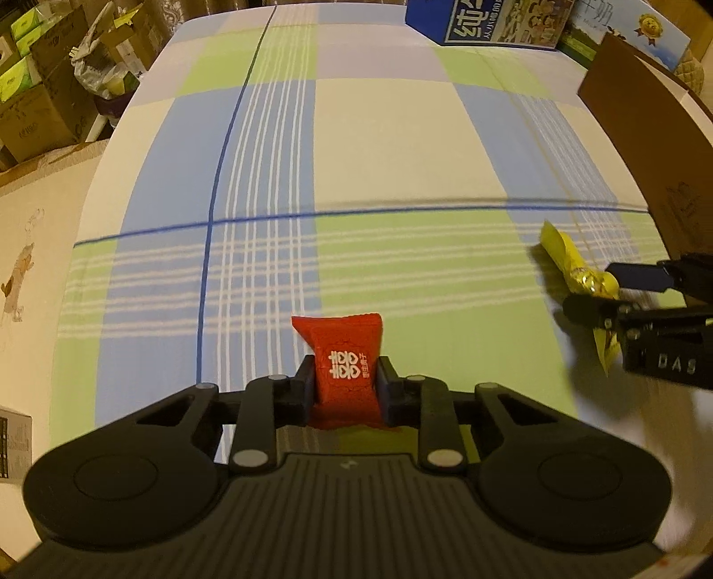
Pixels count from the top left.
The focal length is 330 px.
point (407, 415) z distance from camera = 10.1 centimeters
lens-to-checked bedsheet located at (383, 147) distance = 24.7 centimeters
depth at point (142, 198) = 21.7 centimeters
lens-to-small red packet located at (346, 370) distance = 13.9 centimeters
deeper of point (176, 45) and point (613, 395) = point (176, 45)
